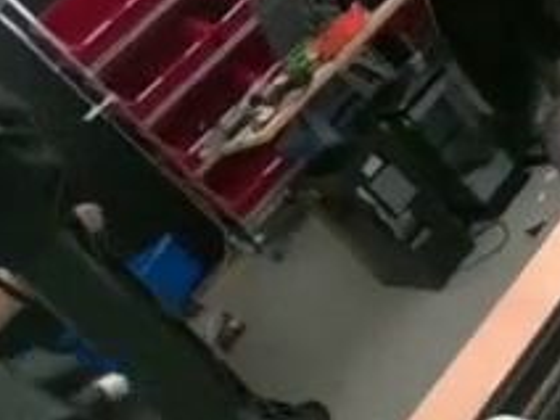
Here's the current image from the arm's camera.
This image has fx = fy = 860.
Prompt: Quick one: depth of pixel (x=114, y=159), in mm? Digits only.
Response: 4280

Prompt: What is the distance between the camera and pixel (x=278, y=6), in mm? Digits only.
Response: 4092

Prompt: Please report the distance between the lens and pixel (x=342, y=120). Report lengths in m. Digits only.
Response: 3.191

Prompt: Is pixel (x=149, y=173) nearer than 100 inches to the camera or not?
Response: no

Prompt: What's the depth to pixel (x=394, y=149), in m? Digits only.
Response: 2.896

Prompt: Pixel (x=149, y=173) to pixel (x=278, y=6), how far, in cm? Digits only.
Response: 97.5

